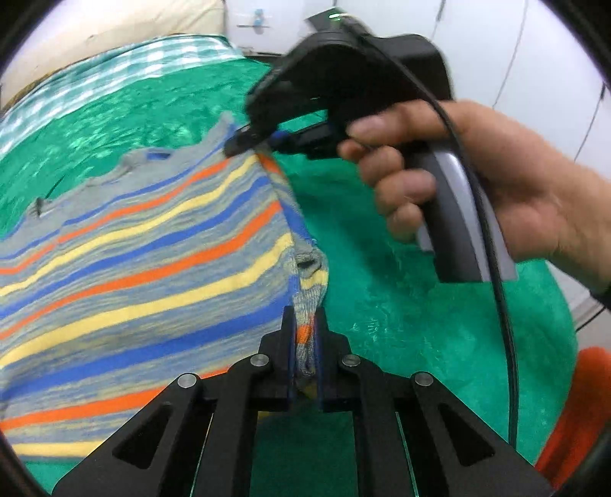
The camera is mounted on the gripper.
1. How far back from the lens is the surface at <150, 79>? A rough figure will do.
55 cm
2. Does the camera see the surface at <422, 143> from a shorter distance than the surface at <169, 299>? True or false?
True
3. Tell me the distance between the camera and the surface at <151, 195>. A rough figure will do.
18 cm
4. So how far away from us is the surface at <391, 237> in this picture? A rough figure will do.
20 cm
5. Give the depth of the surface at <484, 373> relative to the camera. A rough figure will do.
14 cm
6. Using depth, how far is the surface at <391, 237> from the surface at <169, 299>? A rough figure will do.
19 cm
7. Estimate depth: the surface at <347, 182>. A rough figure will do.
24 cm
